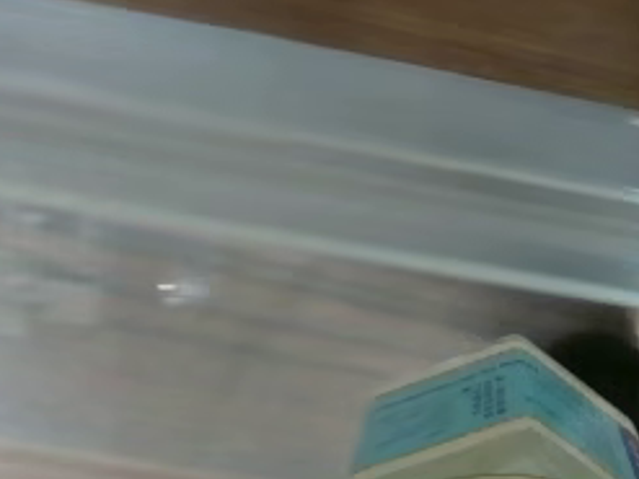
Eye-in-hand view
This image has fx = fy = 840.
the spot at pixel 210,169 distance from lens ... 18.8 centimetres
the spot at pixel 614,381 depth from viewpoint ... 18.7 centimetres
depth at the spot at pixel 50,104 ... 18.7 centimetres
